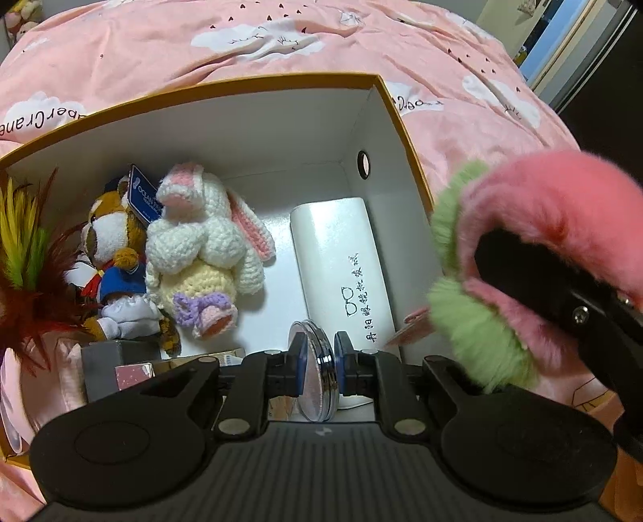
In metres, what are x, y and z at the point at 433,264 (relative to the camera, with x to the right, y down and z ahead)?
(0.061, -0.003, 0.158)

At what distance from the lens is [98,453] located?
40mm

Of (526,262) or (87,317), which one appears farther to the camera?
(87,317)

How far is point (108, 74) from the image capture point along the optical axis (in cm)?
27.5

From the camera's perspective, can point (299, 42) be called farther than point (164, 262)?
Yes

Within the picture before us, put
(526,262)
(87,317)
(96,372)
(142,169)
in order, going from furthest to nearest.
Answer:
(142,169), (87,317), (96,372), (526,262)

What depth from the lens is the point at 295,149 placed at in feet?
0.767

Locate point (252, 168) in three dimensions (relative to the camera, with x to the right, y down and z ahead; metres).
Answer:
(-0.060, -0.088, 0.246)

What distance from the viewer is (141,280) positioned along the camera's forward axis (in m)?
0.180

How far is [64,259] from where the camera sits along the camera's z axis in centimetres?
14.9

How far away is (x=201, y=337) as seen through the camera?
0.170 m

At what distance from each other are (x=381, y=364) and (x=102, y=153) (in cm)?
21.8

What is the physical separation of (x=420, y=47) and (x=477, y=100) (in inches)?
7.90

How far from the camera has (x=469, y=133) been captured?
0.286 meters

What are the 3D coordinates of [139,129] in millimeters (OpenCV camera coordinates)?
(-123, -94, 158)

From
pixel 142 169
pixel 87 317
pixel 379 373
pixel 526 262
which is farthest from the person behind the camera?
pixel 142 169

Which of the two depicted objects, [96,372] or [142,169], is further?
[142,169]

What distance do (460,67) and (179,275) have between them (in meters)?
0.692

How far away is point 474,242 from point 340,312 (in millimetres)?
146

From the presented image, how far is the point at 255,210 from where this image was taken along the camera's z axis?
244mm

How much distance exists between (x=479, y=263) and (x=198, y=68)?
16.74 inches

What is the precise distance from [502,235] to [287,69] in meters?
0.419

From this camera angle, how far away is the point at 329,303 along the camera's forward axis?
0.217m
